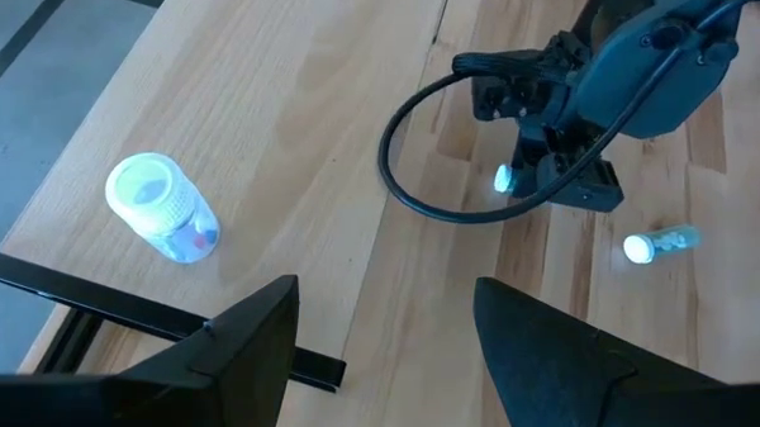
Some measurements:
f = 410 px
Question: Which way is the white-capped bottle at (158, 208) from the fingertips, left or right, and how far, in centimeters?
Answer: left by 9.0 centimeters

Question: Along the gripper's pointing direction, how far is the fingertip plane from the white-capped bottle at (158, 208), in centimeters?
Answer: ~5.9 centimeters

